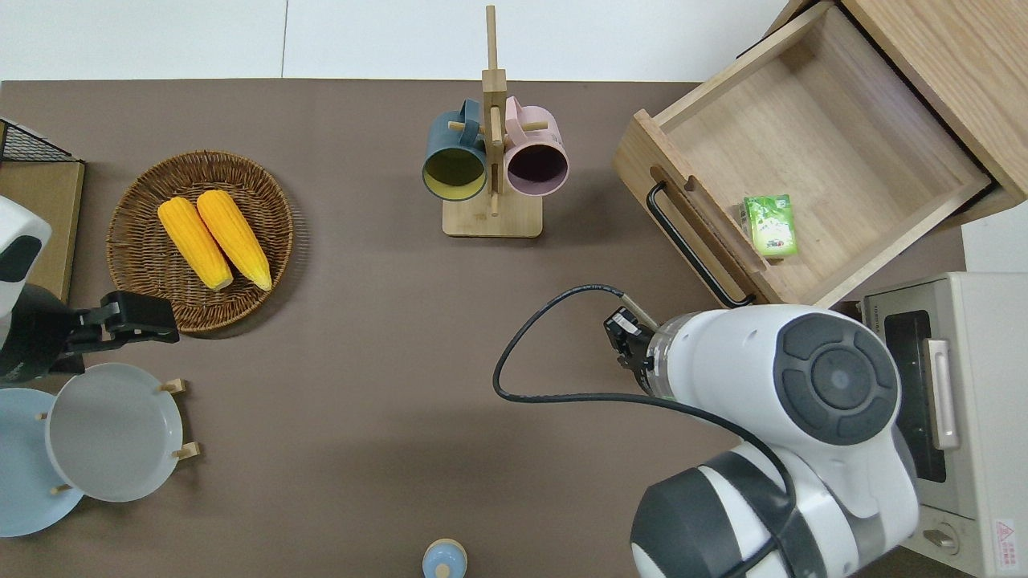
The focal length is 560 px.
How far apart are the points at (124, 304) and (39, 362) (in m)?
0.064
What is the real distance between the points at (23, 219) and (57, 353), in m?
0.108
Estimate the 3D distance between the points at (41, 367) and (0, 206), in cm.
11.8
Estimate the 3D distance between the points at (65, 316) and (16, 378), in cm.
5.0
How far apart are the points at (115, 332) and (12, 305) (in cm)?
11.4
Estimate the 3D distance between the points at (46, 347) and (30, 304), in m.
0.032
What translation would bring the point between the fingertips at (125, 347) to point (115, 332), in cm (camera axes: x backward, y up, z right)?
6.0, 1.8, 3.3
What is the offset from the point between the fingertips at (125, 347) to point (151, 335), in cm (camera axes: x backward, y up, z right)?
4.6, 1.5, 5.4
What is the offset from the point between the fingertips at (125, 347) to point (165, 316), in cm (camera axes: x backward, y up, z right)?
4.9, 3.1, 6.8
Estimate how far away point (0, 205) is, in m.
0.346
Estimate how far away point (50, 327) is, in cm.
39.0
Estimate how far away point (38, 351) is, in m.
0.385
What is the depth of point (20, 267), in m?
0.349
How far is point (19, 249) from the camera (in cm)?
34.5
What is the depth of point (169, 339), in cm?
50.9
